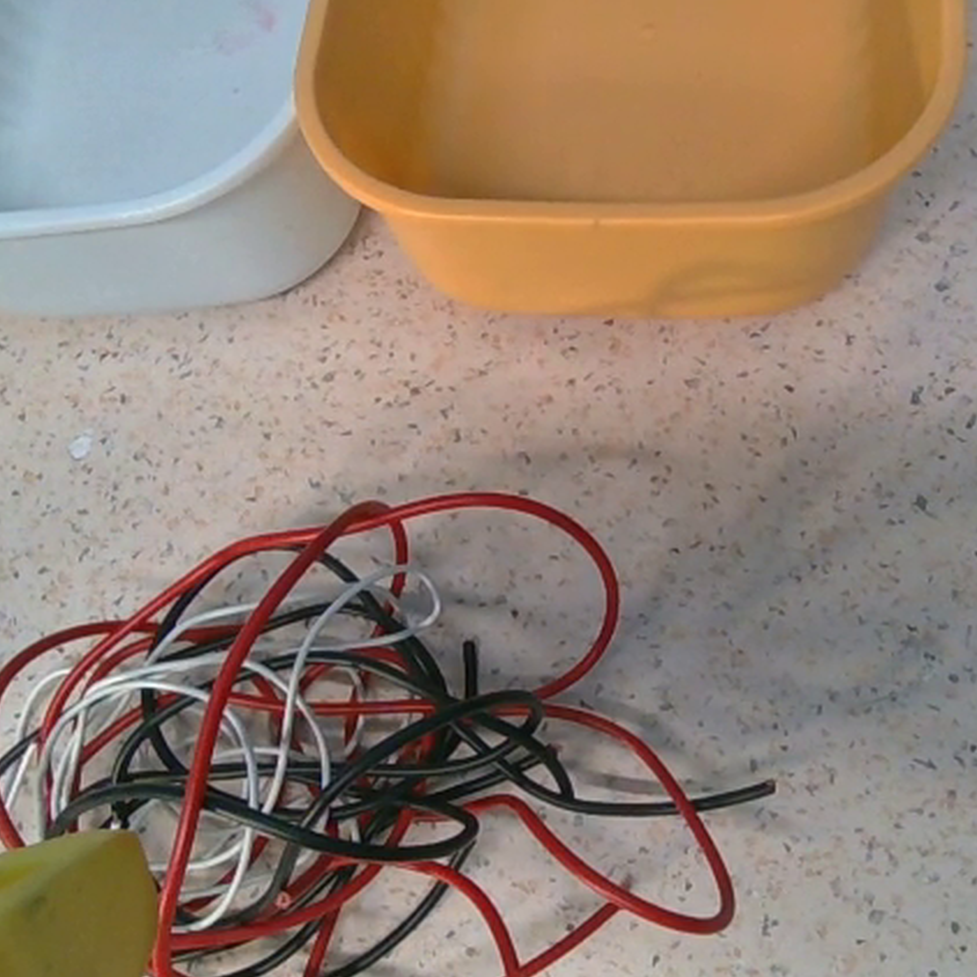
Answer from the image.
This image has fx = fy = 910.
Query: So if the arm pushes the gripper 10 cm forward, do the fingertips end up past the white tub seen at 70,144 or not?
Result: nope
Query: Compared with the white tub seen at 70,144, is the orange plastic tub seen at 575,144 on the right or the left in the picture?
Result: right
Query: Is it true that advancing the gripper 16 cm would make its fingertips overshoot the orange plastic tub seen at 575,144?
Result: nope
